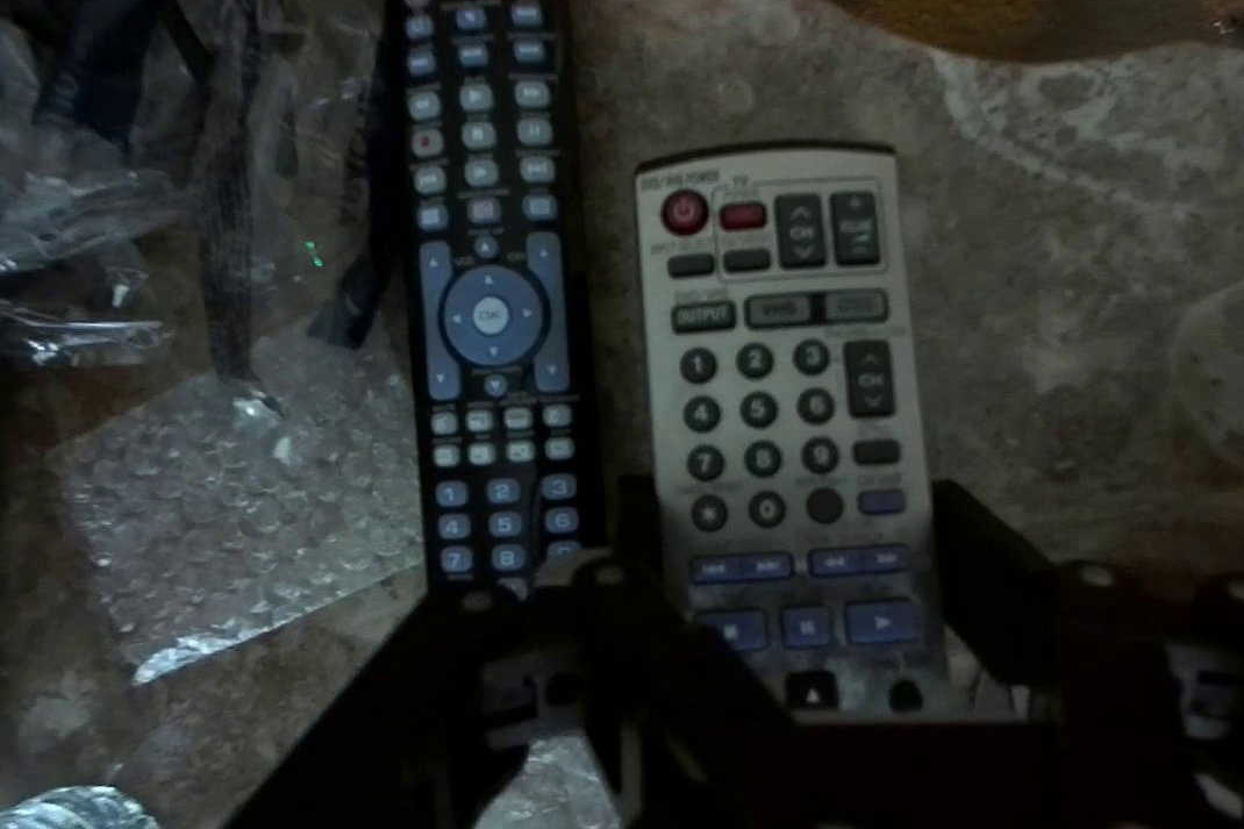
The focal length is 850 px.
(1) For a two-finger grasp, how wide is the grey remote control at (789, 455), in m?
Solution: roughly 0.048 meters
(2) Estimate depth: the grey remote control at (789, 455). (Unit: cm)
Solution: roughly 15.2 centimeters
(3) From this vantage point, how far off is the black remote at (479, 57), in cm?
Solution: roughly 21.4 centimeters
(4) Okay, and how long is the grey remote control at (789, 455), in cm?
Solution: roughly 10.1 centimeters
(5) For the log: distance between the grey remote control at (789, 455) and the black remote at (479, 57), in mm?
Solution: roughly 133 millimeters
